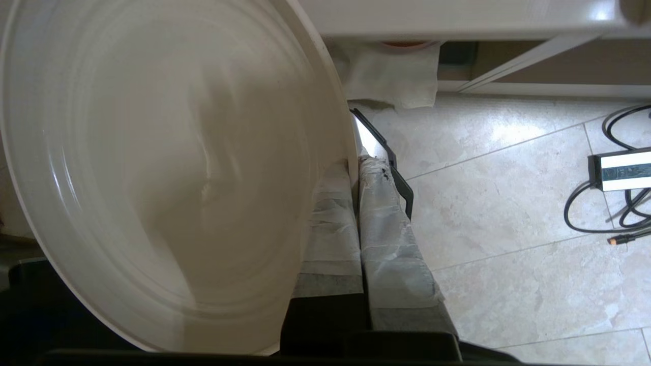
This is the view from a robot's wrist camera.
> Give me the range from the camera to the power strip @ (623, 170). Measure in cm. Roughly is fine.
Approximately 89 centimetres
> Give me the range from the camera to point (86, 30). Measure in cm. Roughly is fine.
Approximately 16 centimetres
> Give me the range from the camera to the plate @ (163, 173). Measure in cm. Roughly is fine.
Approximately 19 centimetres
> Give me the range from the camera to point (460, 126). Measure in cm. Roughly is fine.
Approximately 100 centimetres
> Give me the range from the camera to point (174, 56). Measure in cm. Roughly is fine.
Approximately 17 centimetres
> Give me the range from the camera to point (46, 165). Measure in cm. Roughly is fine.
Approximately 18 centimetres
